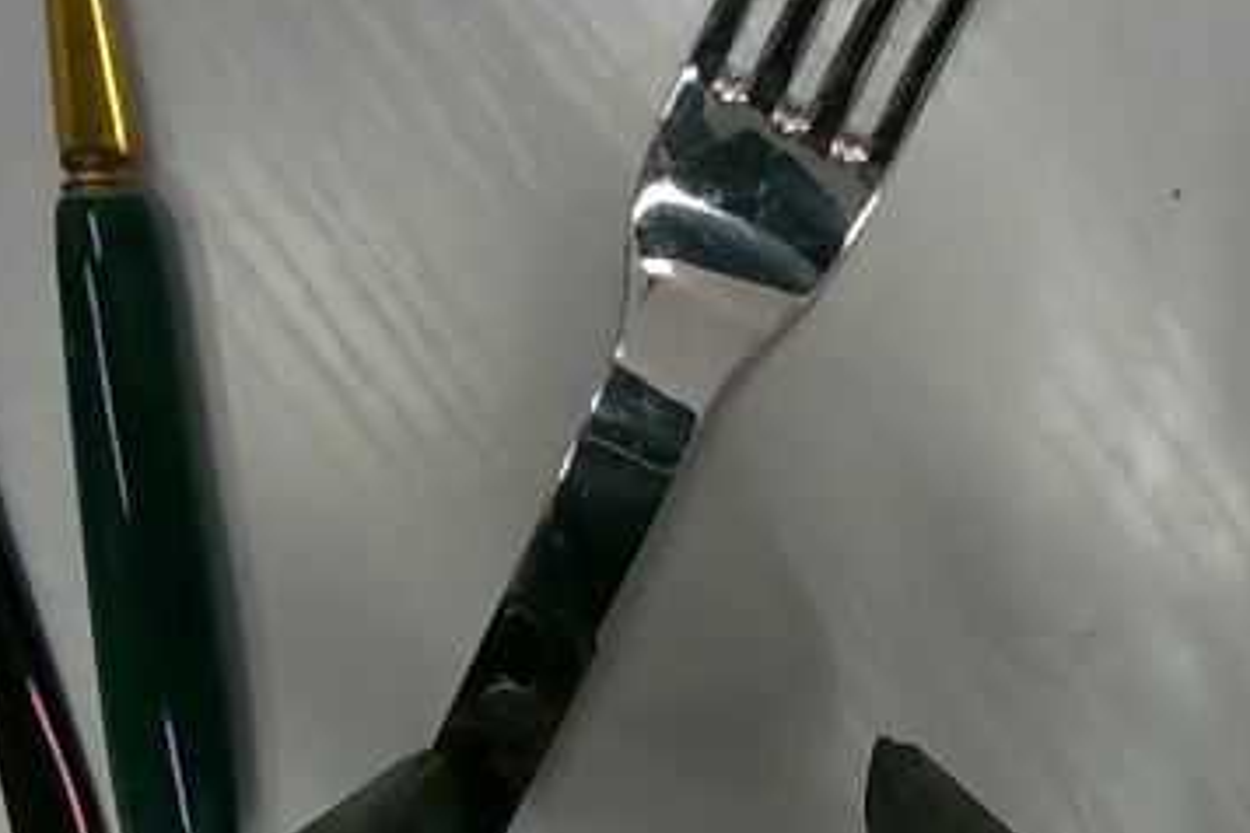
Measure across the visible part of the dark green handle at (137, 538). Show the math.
Physical span ~ 1.3 cm
Edge pixels: (86, 544), (208, 530)
Span in pixels = sqrt((208 - 86)**2 + (544 - 530)**2) = 123 px
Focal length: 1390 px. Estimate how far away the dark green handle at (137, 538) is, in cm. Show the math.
Distance from the camera = focal length * physical span / span in pixels = 1390 * 1.3 / 123 = 14.7 cm
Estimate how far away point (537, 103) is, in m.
0.147
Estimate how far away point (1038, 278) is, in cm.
15.1
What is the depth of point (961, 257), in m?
0.150
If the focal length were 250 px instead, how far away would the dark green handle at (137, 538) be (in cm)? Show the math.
Distance from the camera = focal length * physical span / span in pixels = 250 * 1.3 / 123 = 2.6 cm
